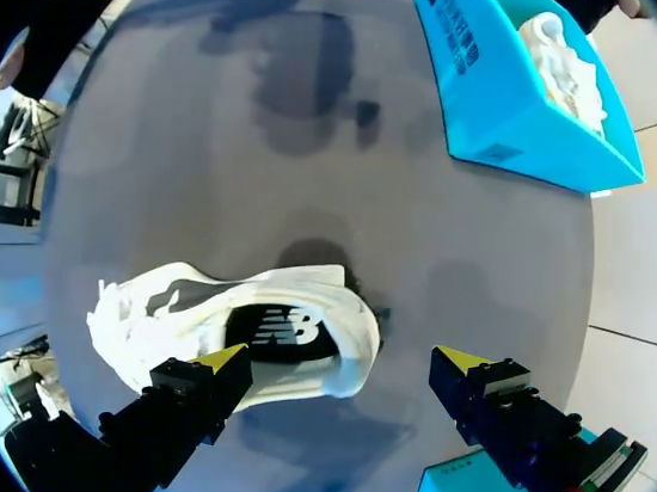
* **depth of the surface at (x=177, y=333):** 0.127m
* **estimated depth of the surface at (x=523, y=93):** 0.114m
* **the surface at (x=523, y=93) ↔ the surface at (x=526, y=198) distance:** 0.178m
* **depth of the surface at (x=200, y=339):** 0.125m
